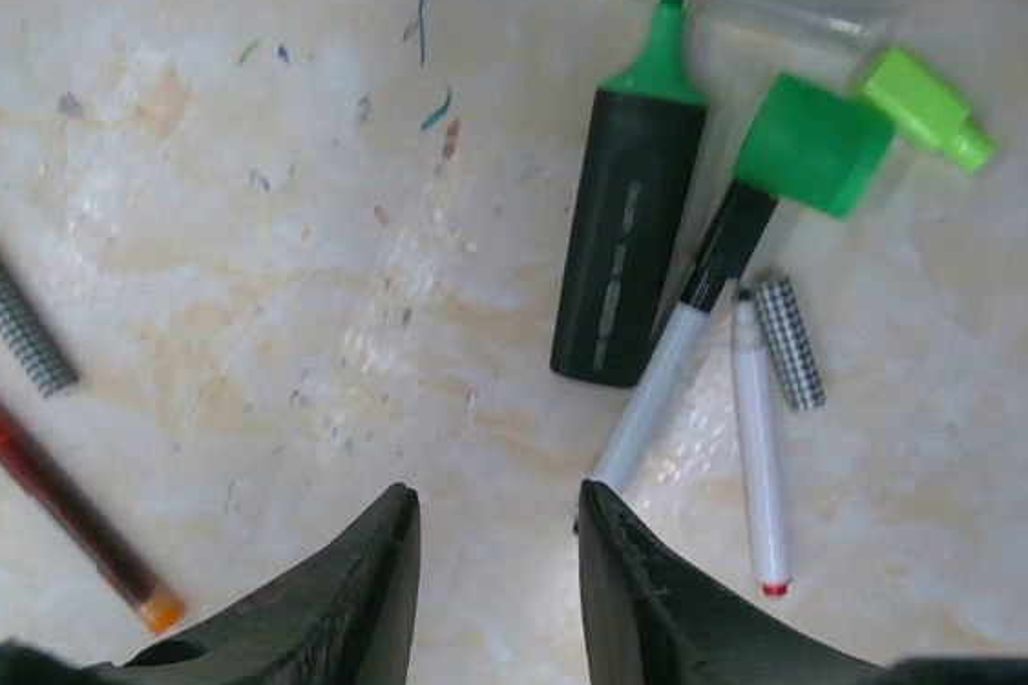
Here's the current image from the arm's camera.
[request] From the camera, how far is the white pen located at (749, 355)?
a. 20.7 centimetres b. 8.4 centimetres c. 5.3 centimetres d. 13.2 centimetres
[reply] a.
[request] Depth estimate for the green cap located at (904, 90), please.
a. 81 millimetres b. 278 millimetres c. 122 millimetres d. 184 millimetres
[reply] d.
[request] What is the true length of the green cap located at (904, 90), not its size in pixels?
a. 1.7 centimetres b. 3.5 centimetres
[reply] b.
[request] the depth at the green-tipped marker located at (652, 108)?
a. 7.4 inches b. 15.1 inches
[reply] a.
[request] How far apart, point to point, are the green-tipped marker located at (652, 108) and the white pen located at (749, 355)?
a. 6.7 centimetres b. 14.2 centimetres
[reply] a.
